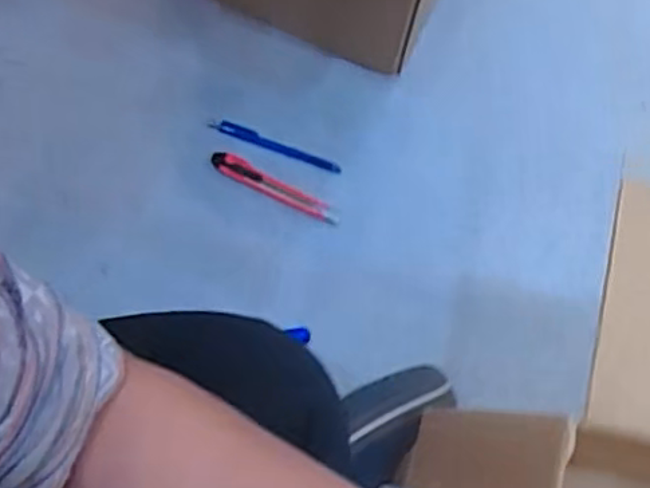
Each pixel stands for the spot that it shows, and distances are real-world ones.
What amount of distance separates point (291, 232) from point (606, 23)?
409 millimetres

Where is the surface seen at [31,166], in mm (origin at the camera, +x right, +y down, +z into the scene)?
(-293, -77, 750)

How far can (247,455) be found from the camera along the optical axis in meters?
0.363

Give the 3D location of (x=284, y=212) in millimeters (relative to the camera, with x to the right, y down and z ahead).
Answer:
(-39, -31, 733)

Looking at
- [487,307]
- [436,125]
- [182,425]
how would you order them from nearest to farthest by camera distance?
[182,425], [487,307], [436,125]

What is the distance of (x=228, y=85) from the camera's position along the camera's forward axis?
0.758 metres

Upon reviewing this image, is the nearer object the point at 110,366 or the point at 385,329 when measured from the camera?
the point at 110,366

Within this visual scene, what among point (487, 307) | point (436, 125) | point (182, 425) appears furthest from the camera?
point (436, 125)

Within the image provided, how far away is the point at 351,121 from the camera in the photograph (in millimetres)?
759

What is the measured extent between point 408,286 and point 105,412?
389 millimetres

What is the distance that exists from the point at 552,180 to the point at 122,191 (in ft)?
1.398

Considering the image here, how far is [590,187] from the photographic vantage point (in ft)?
2.423

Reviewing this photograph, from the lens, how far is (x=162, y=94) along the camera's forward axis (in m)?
0.763

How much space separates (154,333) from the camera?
52.2 cm

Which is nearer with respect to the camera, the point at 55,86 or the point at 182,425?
the point at 182,425

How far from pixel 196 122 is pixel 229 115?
0.035 m

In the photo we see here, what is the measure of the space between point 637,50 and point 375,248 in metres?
0.364

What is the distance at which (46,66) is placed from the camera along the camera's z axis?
0.781 metres

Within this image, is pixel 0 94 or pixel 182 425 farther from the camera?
pixel 0 94

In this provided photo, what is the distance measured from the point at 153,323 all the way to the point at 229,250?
0.699 ft

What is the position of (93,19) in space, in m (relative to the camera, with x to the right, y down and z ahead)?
(-0.244, -0.237, 0.789)

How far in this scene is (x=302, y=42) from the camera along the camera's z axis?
76.7 cm

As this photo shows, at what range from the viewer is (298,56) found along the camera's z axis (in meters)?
0.766
